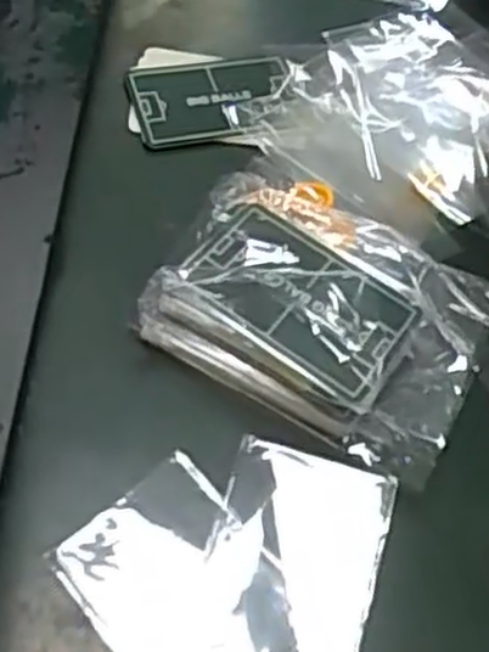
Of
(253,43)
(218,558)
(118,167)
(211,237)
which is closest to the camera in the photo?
(218,558)

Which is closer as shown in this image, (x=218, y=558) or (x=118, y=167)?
(x=218, y=558)

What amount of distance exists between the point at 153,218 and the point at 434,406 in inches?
5.54

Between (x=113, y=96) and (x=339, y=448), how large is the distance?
208 mm

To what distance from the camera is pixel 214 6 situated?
47.7cm

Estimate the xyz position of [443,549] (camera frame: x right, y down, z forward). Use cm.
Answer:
(7.2, 7.9, 33.3)

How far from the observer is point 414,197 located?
420 millimetres

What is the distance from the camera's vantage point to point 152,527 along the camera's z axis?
322 millimetres

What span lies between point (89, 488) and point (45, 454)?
0.021 metres

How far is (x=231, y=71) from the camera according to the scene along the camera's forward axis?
0.445 meters

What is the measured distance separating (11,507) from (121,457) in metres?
0.039

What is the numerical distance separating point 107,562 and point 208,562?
33mm

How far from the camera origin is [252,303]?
344 millimetres

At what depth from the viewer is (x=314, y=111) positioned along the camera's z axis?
0.437 metres

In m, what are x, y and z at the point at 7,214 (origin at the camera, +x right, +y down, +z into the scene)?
(-0.342, -0.163, 1.334)

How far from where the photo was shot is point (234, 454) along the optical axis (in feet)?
1.108

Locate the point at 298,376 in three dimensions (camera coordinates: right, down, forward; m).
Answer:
(0.020, 0.018, 0.342)

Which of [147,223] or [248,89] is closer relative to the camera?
[147,223]

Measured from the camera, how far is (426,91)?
1.457 ft

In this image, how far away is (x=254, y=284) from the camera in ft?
1.138

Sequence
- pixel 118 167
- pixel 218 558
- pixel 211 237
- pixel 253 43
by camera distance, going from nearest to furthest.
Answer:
pixel 218 558, pixel 211 237, pixel 118 167, pixel 253 43

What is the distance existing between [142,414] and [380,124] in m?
0.185

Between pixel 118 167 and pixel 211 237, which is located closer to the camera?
pixel 211 237
